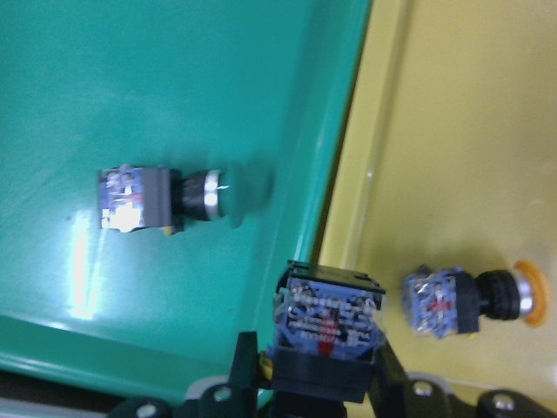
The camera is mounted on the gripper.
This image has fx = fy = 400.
camera depth of the spot at (429,249) (mm):
254
viewer distance to the spot at (387,178) (mm):
249
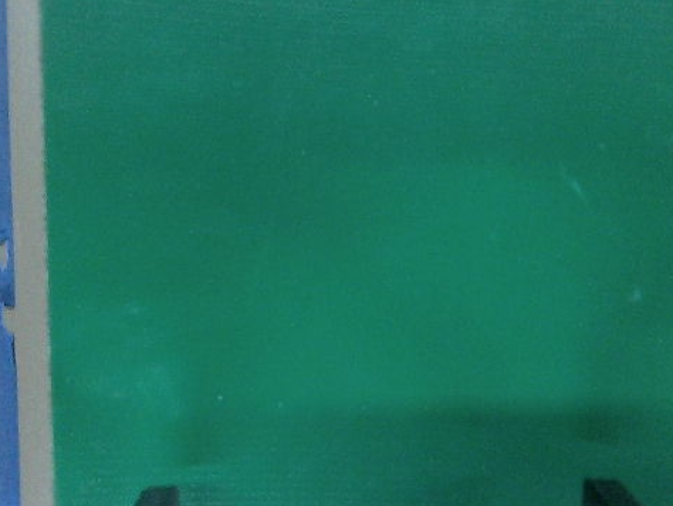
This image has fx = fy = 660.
camera depth of the spot at (663,104) (mm):
142
viewer distance to the spot at (225,165) (mm):
140
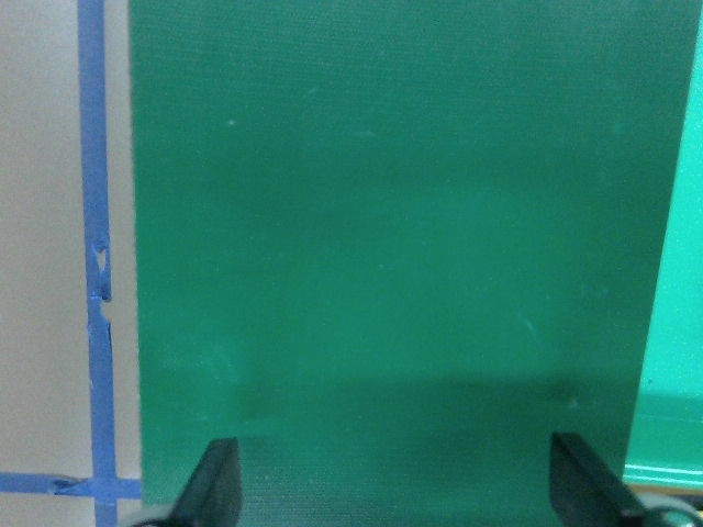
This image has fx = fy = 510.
camera depth of the spot at (679,32) (mm):
136
viewer distance to the spot at (604,40) (mm):
136
